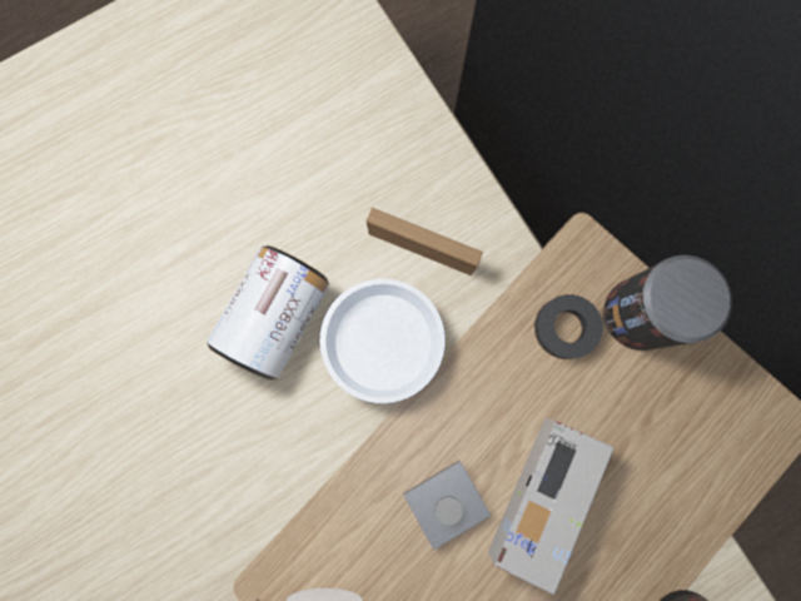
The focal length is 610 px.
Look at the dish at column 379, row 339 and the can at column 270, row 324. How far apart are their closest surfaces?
about 12 mm

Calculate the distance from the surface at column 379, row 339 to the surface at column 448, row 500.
about 165 mm

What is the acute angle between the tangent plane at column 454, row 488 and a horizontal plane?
about 1°

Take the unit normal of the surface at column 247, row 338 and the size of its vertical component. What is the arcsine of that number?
about 85°

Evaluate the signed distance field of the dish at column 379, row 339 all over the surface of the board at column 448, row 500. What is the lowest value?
about 79 mm

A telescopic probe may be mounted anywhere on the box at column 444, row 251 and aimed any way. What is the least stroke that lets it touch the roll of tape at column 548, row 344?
about 76 mm

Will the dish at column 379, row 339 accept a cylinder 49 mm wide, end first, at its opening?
yes

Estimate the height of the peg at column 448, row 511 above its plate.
about 7 mm

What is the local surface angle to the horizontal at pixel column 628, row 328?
about 90°

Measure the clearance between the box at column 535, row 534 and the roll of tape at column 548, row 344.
about 61 mm

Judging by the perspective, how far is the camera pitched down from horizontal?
about 81°

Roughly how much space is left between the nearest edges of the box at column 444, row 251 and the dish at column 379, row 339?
about 38 mm

